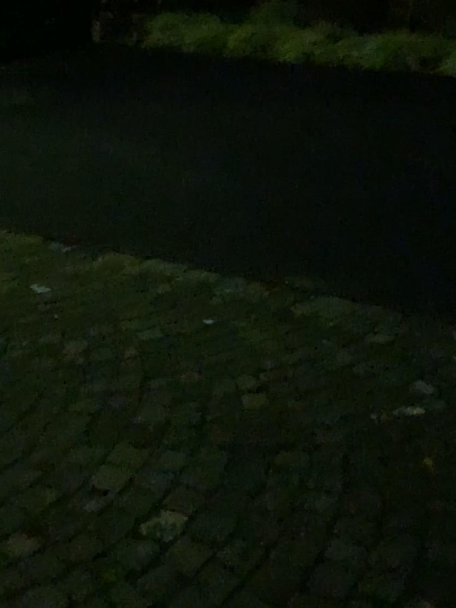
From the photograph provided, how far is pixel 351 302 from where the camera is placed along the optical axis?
342 cm

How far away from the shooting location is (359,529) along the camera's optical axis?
2.14 meters

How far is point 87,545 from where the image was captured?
2.06 metres

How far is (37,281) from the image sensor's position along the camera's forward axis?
3.46 metres

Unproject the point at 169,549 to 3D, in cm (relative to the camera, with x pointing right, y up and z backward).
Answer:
(-13, -56, -205)

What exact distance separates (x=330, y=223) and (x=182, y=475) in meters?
2.20

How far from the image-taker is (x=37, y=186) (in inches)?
183

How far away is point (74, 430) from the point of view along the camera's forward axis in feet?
8.21

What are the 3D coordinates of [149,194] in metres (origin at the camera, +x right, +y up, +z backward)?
(-0.41, 0.57, -4.59)

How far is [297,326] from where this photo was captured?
125 inches

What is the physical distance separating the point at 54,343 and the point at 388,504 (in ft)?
4.23

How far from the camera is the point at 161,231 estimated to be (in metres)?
4.07

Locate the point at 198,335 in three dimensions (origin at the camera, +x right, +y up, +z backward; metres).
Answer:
(-0.10, -0.11, -3.08)

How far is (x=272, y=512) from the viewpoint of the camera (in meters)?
2.19
